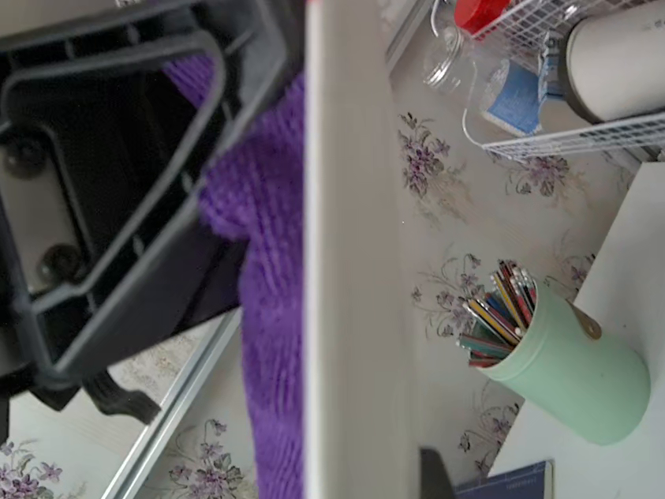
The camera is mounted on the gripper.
[request] Can you tell how far the point at (491, 395) is from the camera?
[reply] About 774 millimetres
[request] The point at (491, 395) and the point at (512, 346): distance?
[reply] About 240 millimetres
[request] What depth does the camera see the point at (76, 310) at?
[reply] About 105 millimetres
[request] What depth would a depth sensor at the camera report for the point at (181, 312)?
[reply] About 109 millimetres
[request] Which one's further back, the point at (474, 204) or the point at (512, 346)?
[reply] The point at (474, 204)
[request] Quick one: the point at (9, 302) or the point at (508, 356), which is farther out from the camera?
[reply] The point at (508, 356)
